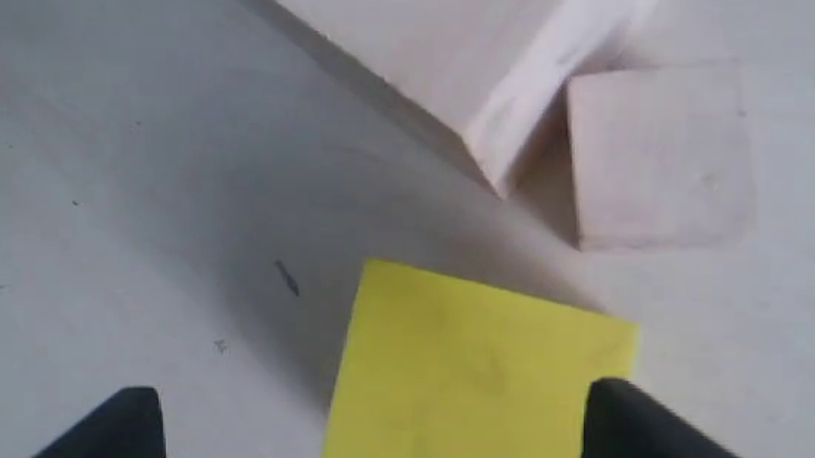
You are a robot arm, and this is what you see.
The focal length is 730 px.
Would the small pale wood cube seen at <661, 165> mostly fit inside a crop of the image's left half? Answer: no
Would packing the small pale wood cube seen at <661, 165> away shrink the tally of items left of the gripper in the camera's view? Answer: no
